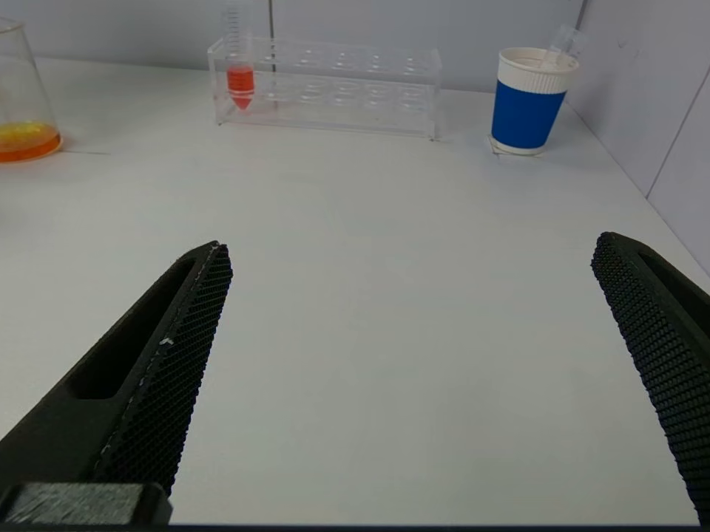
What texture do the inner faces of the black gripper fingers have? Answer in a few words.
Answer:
Small raised bumps in a grid
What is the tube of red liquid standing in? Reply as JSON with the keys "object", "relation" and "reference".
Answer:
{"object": "tube of red liquid", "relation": "in", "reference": "clear rack"}
Give me the range from the camera to the spot at pixel <100, 321>. (in cm)
Answer:
about 29.2 centimeters
Is the blue paper cup located at <526, 103> nearer to the point the photo was taken from than the spot at pixel <425, 461>?
Answer:
no
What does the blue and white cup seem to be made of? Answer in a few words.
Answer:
Paper or thin card
